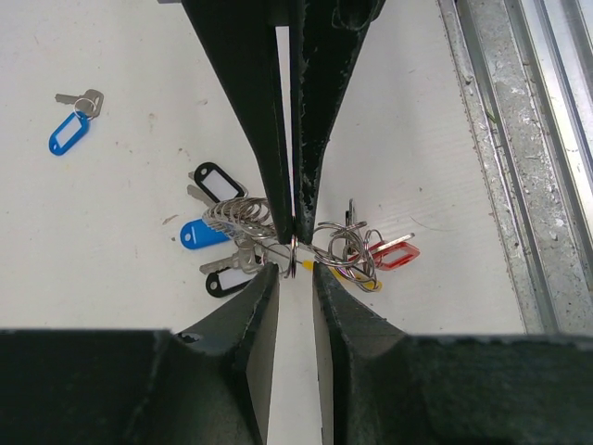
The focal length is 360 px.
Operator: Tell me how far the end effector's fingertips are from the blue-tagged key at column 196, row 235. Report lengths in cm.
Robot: 15.3 centimeters, roughly.
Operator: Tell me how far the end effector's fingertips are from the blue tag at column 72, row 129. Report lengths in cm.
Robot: 28.4 centimeters, roughly.
